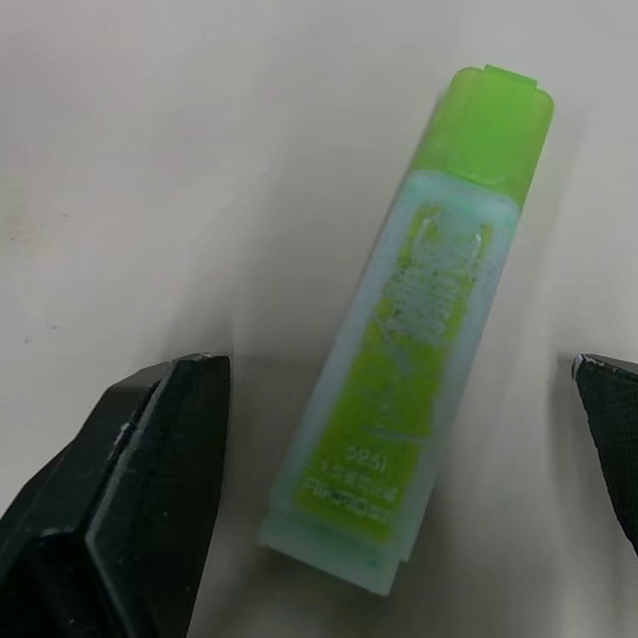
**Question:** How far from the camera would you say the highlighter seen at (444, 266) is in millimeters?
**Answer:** 94 mm

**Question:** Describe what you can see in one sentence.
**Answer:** A highlighter with a bright green cap and a worn green label lies on a pale surface, with dark gripper fingers at the left and right edges.

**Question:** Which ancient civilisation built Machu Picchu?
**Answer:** The Inca

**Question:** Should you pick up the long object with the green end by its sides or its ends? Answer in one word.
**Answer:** Sides

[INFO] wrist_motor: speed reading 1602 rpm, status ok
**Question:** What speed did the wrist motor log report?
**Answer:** The wrist motor log reported a speed of 1602 rpm.

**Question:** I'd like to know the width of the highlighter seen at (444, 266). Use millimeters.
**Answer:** 23 mm

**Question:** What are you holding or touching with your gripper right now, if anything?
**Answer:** I don't appear to be holding or touching any object.

